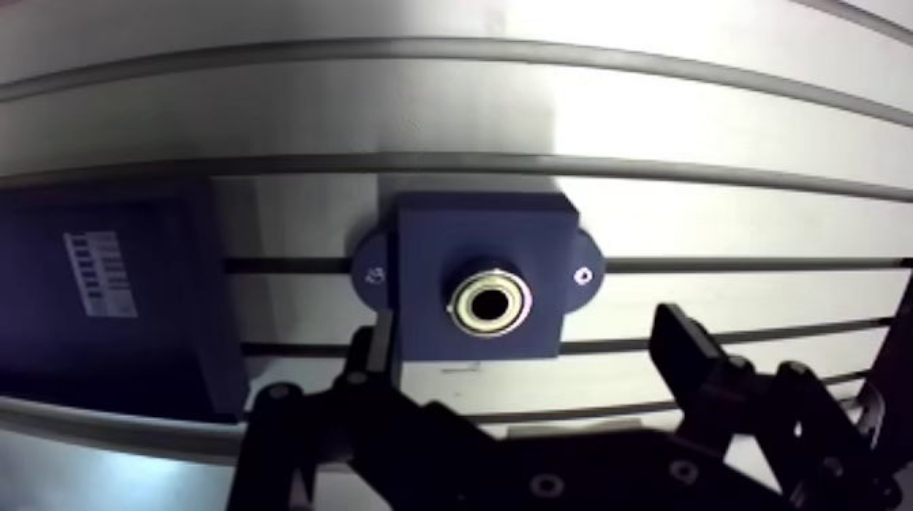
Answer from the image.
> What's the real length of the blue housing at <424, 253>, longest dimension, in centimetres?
around 11.9 cm
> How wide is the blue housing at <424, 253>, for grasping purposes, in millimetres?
around 78 mm
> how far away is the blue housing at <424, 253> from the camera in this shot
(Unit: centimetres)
around 21.6 cm
